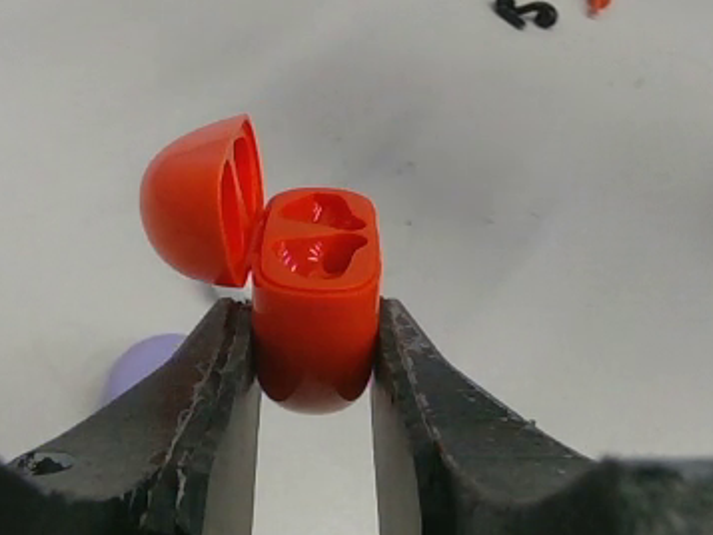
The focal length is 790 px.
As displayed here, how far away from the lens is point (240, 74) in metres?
0.425

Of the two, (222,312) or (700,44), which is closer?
(222,312)

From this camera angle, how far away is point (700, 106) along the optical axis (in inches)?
20.43

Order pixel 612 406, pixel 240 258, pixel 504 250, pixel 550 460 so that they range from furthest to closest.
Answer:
pixel 504 250
pixel 612 406
pixel 240 258
pixel 550 460

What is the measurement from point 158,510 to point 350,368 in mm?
67

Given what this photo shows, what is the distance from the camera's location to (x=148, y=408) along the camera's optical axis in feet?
0.299

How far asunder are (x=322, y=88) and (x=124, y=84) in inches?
4.26

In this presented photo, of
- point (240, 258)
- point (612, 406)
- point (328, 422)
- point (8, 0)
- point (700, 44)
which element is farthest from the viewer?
point (700, 44)

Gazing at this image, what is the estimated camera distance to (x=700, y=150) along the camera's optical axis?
48.6cm

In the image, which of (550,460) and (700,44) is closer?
(550,460)

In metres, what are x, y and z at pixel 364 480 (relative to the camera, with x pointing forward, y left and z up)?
(0.293, -0.003, -0.078)

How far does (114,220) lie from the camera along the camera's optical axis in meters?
0.340

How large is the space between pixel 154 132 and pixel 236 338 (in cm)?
28.4

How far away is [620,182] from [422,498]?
40.8 cm

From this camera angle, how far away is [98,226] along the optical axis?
335mm

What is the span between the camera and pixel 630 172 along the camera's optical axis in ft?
1.493

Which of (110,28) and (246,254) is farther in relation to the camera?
(110,28)

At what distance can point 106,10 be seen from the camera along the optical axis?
17.04 inches

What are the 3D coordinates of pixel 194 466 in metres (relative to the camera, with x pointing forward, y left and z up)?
(0.078, 0.016, -0.020)

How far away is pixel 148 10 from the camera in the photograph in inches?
17.41

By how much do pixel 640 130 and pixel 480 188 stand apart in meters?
0.137

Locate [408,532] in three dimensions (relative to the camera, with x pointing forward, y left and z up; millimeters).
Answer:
(83, -5, -27)

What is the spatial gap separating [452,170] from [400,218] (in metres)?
0.051
